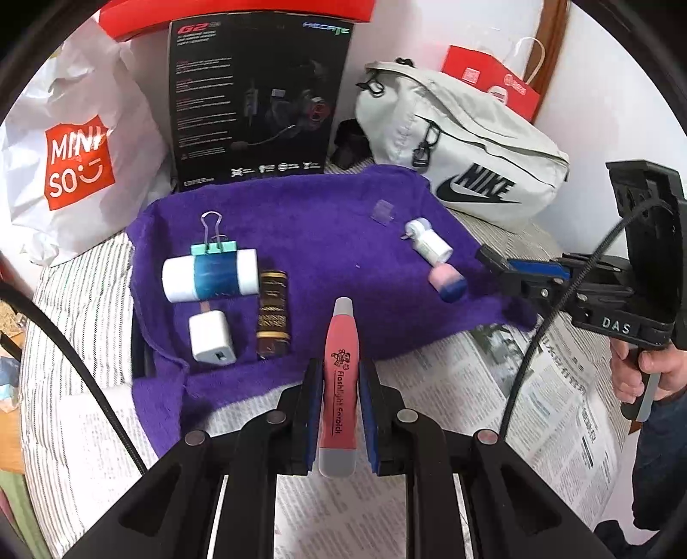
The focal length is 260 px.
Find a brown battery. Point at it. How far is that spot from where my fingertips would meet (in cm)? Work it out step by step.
Where the fingertips would meet: pixel (339, 367), depth ≈ 13.1 cm
Brown battery: pixel (272, 317), depth ≈ 18.8 cm
Ahead = object depth - fingertip depth = 18.8 - 13.1 = 5.7 cm
Right of the fingertips ≈ -4.8 cm
Down from the fingertips ≈ -2.1 cm
Distance = √(ahead² + right² + down²) = √(5.7² + (-4.8)² + (-2.1)²) = 7.7 cm
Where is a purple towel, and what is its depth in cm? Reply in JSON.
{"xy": [326, 232], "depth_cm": 27.1}
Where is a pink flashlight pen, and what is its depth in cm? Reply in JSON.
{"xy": [341, 378], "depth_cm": 11.6}
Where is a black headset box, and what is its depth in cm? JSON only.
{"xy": [257, 98], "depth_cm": 23.0}
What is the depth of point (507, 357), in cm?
22.1
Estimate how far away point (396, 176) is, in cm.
31.5
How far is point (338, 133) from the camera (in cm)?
39.6
